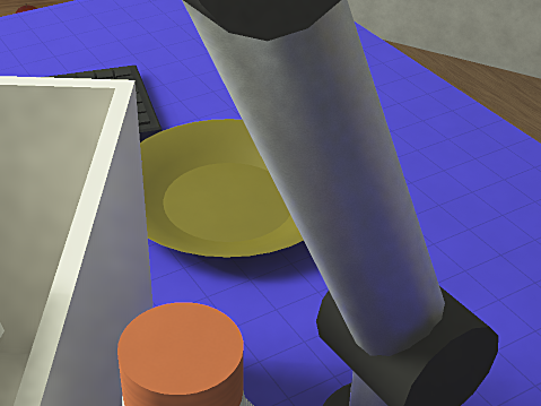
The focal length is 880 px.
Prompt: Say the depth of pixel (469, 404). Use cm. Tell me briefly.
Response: Looks like 59.3 cm.

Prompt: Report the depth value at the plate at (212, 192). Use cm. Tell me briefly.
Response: Maybe 76.9 cm.

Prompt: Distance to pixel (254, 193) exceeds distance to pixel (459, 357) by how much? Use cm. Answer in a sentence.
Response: The gap is 31.8 cm.

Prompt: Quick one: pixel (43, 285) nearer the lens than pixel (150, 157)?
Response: Yes.

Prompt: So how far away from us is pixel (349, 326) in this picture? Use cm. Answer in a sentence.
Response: Its depth is about 44.7 cm.

